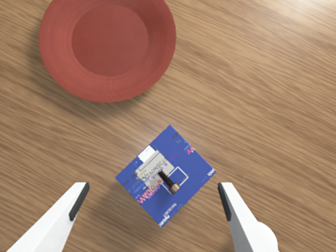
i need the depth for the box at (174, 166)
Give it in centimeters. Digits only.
36.5
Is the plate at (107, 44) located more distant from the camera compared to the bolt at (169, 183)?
yes
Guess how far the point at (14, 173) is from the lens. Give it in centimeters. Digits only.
40.9
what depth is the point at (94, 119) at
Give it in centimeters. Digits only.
42.4
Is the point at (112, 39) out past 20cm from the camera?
yes
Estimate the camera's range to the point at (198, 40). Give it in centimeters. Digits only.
44.7
